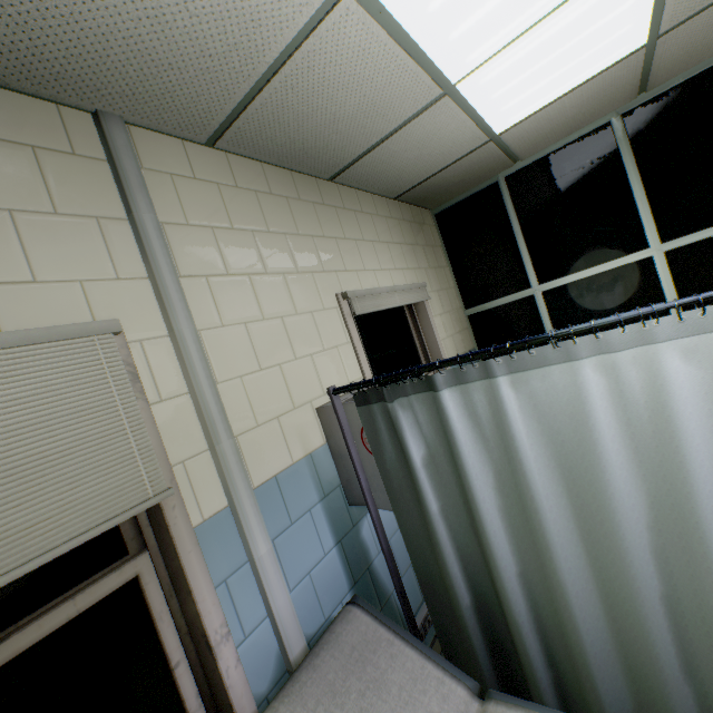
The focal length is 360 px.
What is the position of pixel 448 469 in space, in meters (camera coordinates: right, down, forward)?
(0.38, 0.47, 1.48)

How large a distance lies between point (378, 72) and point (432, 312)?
2.15m

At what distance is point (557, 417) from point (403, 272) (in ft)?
7.60

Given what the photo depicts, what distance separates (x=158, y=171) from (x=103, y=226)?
43 centimetres

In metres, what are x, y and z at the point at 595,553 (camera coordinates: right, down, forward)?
(0.82, 0.68, 1.23)

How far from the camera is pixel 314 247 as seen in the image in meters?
2.36

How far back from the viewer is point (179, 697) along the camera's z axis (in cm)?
131

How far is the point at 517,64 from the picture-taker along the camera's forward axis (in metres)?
2.03

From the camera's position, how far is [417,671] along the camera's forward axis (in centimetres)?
134

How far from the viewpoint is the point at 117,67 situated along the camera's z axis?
1284 millimetres

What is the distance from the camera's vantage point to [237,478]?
59.1 inches

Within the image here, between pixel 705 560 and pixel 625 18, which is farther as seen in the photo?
pixel 625 18

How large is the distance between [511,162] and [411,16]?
2456mm

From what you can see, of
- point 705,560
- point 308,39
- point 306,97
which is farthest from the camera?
point 306,97

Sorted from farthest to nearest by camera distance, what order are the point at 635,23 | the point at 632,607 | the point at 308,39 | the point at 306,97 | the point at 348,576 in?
1. the point at 635,23
2. the point at 348,576
3. the point at 306,97
4. the point at 308,39
5. the point at 632,607

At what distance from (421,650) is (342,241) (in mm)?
2384

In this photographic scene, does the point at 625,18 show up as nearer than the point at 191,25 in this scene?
No

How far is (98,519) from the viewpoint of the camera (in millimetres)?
1107

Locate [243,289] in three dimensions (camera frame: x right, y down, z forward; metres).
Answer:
(-0.58, -0.35, 1.83)

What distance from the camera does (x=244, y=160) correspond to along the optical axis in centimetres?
206

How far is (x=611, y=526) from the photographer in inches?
45.9

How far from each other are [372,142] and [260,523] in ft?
7.60

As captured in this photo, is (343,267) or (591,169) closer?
(343,267)
